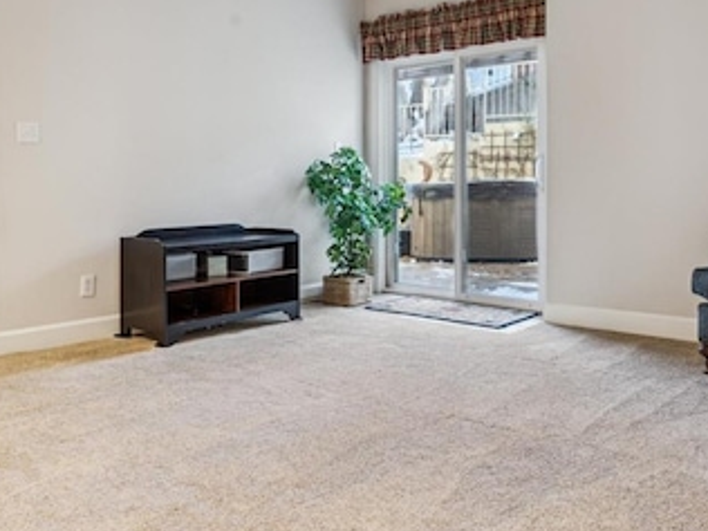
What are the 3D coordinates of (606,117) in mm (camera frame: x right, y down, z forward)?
(1549, -919, 4437)

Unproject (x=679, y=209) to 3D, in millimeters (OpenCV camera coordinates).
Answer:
(1875, -335, 4229)

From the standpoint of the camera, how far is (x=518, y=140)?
5165 mm

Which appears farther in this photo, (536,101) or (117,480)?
(536,101)

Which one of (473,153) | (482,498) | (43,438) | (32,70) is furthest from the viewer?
(473,153)

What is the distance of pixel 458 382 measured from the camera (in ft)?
11.0

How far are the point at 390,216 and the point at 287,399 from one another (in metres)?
2.71

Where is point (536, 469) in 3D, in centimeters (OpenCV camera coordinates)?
(57, 62, 236)

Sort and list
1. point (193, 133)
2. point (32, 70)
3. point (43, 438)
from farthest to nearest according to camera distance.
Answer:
point (193, 133) > point (32, 70) > point (43, 438)

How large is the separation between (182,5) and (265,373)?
2469 millimetres

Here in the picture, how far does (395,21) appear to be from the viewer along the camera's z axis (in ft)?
18.2

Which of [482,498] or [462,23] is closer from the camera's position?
[482,498]

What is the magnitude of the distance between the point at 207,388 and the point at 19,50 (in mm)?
2100

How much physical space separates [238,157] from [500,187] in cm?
193

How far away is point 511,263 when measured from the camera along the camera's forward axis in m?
5.40

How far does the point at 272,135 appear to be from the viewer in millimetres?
5150

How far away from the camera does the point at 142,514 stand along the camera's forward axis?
2010 mm

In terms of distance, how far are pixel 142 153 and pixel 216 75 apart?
798 millimetres

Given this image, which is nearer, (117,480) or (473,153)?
(117,480)

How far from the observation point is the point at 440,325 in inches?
183

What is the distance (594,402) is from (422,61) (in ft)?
11.1

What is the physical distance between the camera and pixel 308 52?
535cm

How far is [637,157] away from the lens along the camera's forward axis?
4.35 metres
